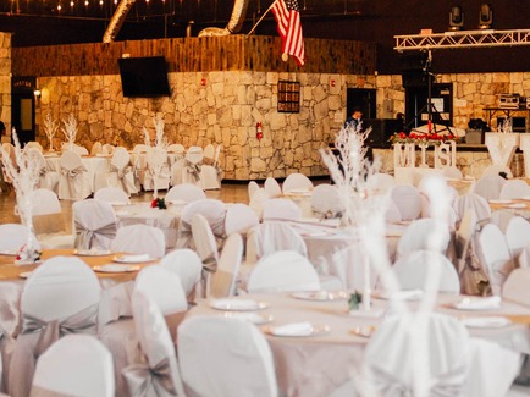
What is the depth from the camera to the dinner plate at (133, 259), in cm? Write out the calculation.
Edge pixels: (113, 259), (152, 258)
Real size across the view ~ 22.3 cm
Size in pixels = sqrt((152 - 113)**2 + (259 - 258)**2) = 39 px
Focal length ~ 1120 px
Distance = focal length * real size / size in pixels = 1120 * 22.3 / 39 = 640.4 cm
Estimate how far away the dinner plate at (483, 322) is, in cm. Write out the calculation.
Edge pixels: (462, 323), (511, 322)
Real size across the view ~ 19.8 cm
Size in pixels = sqrt((511 - 462)**2 + (323 - 322)**2) = 49 px
Distance = focal length * real size / size in pixels = 1120 * 19.8 / 49 = 452.6 cm
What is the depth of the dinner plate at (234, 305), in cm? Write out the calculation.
Edge pixels: (209, 304), (266, 304)
Real size across the view ~ 25.5 cm
Size in pixels = 266 - 209 = 57 px
Distance = focal length * real size / size in pixels = 1120 * 25.5 / 57 = 501.1 cm
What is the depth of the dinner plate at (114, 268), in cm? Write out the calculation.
Edge pixels: (94, 268), (141, 268)
Real size across the view ~ 26.5 cm
Size in pixels = 141 - 94 = 47 px
Distance = focal length * real size / size in pixels = 1120 * 26.5 / 47 = 631.5 cm
